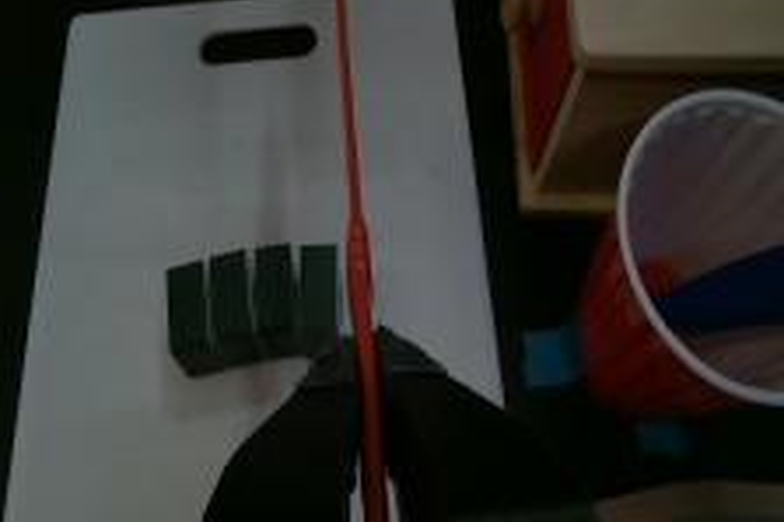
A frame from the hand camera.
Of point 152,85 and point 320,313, point 320,313 is higher.
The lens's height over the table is 29.5cm.
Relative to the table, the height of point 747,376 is 7.0cm.
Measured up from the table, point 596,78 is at 8.9cm.
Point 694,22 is 10.7cm above the table.
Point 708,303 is 6.8cm above the table.
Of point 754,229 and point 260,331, point 754,229 is higher.
